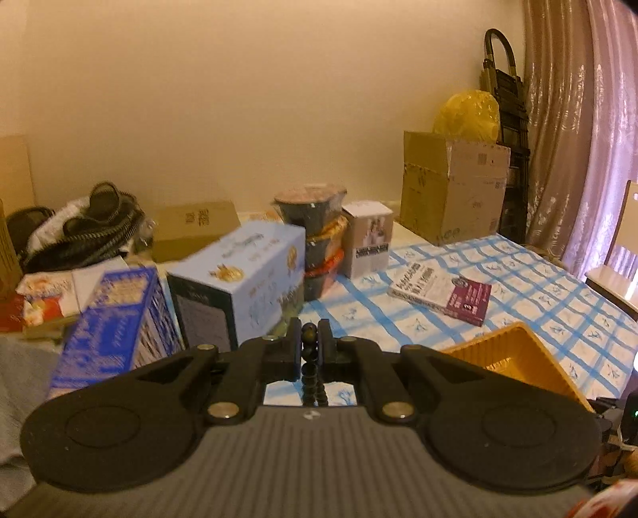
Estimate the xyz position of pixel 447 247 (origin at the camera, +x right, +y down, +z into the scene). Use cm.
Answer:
(49.4, -1.6, 100.1)

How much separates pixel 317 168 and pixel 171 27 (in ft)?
2.931

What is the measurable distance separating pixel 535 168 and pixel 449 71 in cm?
92.7

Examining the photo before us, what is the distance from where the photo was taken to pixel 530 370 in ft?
1.281

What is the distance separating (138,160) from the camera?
97.3cm

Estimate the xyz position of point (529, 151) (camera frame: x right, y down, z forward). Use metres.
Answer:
(1.507, -0.693, 1.551)

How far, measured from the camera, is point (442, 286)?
0.725m

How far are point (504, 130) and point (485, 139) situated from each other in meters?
0.487

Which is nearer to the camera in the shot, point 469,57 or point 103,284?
point 103,284

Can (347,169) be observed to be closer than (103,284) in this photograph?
No

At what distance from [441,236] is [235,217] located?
2.421 feet

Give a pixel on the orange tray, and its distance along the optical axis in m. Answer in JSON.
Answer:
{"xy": [514, 365], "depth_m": 0.428}

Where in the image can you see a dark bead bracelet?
(310, 361)

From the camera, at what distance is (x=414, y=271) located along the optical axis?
801 mm

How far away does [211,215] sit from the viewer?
3.284 ft

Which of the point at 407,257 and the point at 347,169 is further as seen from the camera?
the point at 347,169

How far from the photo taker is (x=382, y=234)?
2.590 feet

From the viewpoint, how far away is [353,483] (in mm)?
39

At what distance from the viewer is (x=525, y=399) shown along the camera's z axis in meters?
0.052
